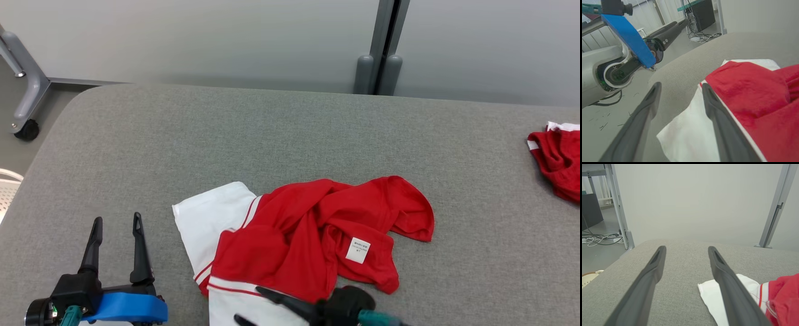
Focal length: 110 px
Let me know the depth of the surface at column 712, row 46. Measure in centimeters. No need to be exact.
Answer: 43 cm
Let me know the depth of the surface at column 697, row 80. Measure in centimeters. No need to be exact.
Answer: 29 cm
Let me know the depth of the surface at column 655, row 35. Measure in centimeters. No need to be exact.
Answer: 21 cm
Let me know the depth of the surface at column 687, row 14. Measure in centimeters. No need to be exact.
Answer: 200 cm
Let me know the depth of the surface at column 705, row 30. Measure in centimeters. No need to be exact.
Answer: 193 cm
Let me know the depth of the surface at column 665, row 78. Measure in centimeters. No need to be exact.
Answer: 37 cm
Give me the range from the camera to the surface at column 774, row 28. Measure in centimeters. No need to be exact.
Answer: 66 cm
